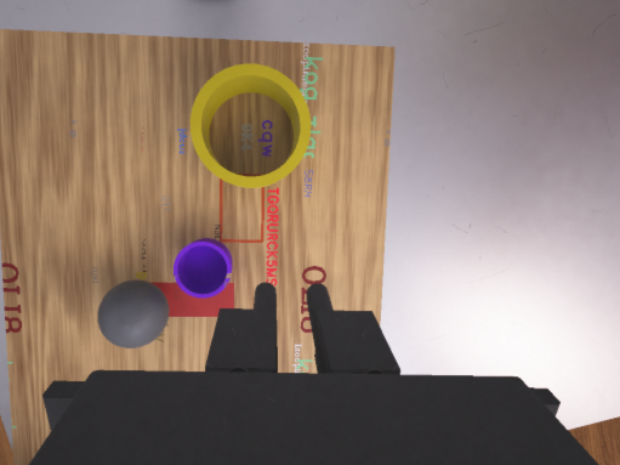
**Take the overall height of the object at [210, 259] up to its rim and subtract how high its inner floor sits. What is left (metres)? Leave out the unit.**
0.027

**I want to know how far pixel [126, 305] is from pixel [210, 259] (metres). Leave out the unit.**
0.082

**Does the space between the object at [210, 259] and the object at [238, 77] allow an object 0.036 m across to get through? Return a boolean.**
true

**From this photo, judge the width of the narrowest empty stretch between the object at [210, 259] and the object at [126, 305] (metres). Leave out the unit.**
0.017

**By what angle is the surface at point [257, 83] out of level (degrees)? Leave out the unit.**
90

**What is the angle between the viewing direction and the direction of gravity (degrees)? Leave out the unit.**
11

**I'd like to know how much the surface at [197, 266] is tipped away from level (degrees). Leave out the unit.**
0

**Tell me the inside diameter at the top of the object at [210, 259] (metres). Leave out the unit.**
0.042

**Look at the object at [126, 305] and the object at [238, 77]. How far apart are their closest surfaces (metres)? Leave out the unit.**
0.108

